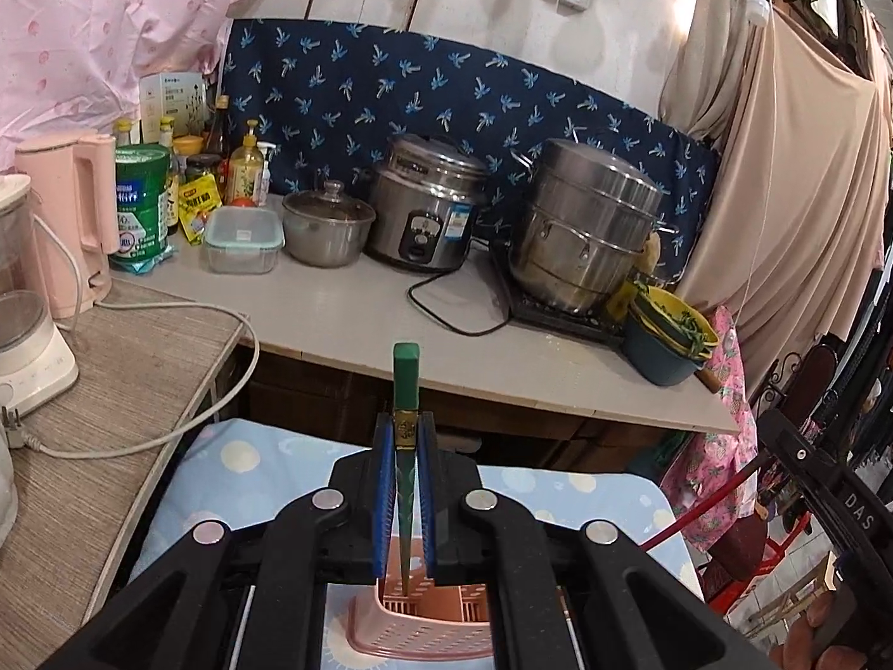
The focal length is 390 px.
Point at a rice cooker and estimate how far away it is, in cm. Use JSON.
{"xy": [426, 198], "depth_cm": 72.0}
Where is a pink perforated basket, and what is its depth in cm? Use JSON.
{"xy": [402, 632], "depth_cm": 20.6}
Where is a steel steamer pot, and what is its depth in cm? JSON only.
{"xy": [588, 220], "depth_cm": 64.1}
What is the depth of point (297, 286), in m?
0.662
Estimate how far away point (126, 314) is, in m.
0.438
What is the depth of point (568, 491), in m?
0.460
